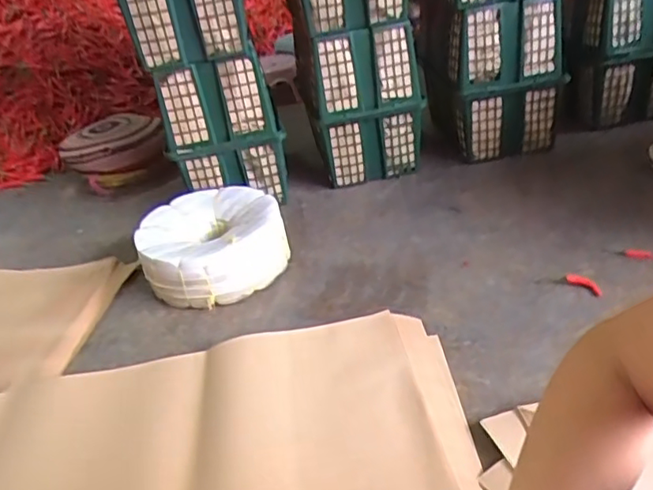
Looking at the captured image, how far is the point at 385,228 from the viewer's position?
1.539 metres

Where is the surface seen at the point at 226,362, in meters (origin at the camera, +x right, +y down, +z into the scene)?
(-0.181, 0.211, 1.072)

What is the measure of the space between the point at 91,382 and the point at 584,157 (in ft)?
4.751

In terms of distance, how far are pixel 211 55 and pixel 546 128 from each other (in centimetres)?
102.1

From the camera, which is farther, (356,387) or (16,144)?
(16,144)

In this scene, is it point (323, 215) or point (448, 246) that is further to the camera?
point (323, 215)

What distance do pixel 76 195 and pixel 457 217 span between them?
1318 mm

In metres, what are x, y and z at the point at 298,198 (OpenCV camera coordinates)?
(-0.082, -0.138, 1.777)

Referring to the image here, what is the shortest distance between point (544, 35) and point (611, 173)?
0.434 m

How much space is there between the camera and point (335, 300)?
1.313 m

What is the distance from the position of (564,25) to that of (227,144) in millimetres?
1062

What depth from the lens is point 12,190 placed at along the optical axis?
2.199 m

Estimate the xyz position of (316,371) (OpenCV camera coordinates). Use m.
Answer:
(-0.018, 0.217, 1.025)

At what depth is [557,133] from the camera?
1.841 metres

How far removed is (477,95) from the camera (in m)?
1.748

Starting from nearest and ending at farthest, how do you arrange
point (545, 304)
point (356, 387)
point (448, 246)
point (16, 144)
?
point (356, 387) → point (545, 304) → point (448, 246) → point (16, 144)

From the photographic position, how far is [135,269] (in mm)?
1472

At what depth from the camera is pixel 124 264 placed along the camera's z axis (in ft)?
5.081

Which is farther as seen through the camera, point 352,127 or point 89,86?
point 89,86

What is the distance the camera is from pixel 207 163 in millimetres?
1644

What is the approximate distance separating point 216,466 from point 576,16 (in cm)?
166.0

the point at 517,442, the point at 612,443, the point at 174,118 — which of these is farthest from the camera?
the point at 174,118

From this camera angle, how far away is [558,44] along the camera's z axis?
5.700 feet
